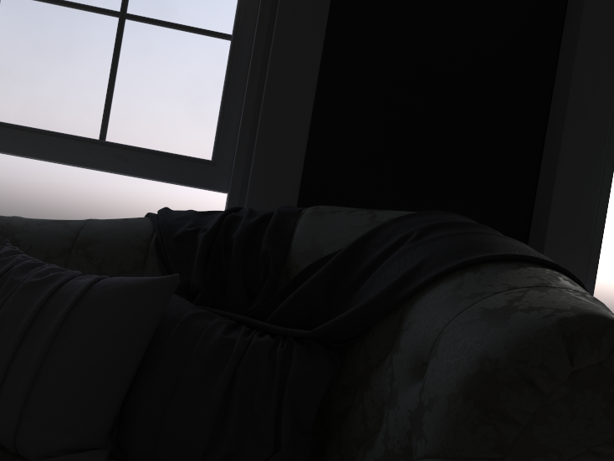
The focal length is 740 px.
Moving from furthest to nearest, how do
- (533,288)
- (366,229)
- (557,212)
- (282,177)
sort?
(557,212) > (282,177) > (366,229) > (533,288)

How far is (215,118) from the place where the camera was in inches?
106

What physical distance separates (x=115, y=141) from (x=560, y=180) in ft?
5.32

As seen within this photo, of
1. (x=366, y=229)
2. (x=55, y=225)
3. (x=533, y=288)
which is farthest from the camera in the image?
(x=55, y=225)

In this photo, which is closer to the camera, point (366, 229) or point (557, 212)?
point (366, 229)

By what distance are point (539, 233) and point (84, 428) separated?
1911 mm

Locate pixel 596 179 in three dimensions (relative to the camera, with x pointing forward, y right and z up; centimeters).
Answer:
(281, 107, 19)

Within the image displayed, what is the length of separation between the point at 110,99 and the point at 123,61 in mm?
145

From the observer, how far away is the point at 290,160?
8.58 feet

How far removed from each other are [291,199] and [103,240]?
2.61ft

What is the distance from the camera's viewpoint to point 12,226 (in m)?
2.03

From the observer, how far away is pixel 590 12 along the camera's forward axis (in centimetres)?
283

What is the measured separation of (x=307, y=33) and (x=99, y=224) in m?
1.05

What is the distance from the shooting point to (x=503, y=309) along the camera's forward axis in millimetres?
1236

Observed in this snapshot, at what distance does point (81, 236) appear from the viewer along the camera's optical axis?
79.5 inches

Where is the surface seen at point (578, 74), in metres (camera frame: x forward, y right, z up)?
(2.82, 0.99, 0.57)

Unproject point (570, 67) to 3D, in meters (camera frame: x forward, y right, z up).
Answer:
(2.84, 0.97, 0.60)

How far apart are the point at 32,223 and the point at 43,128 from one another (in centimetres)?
63

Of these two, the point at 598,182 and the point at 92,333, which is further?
the point at 598,182

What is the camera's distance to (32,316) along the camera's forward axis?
1.59 meters

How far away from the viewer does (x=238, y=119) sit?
2.67 meters

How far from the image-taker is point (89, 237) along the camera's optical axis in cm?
202
